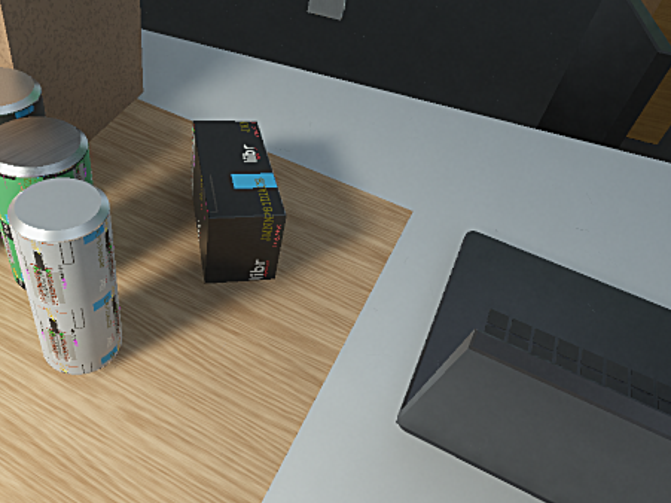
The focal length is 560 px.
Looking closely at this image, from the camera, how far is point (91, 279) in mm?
316

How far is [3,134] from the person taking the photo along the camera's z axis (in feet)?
1.14

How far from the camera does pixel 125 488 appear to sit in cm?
33.1

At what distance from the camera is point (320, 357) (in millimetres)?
426

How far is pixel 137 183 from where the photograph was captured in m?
0.52

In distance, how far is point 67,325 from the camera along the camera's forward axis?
0.33 metres

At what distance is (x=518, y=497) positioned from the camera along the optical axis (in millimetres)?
383

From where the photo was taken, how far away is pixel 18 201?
29.4 centimetres

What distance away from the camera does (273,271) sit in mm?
464
